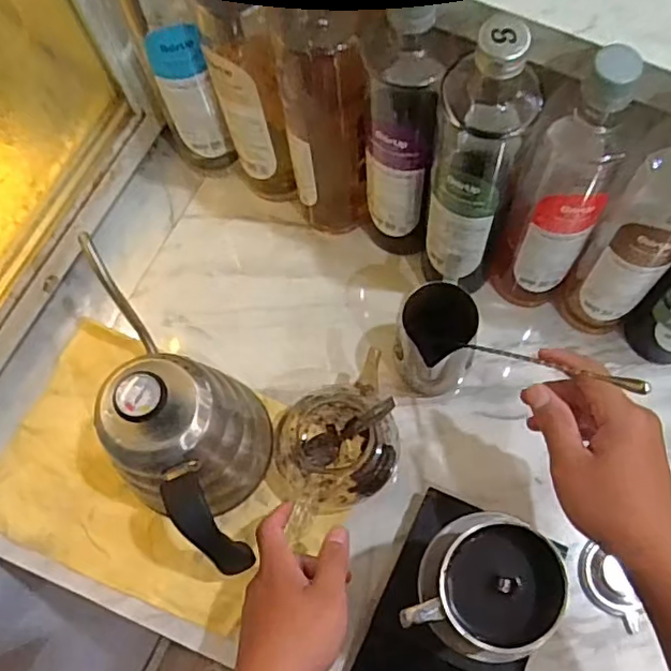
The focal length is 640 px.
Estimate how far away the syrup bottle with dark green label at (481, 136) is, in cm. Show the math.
Edges: (518, 18), (427, 278)
Actual span ~ 22.1 cm
Span in pixels = sqrt((518 - 427)**2 + (278 - 18)**2) = 275 px
Depth = focal length * actual span / span in pixels = 640 * 22.1 / 275 = 51.4 cm
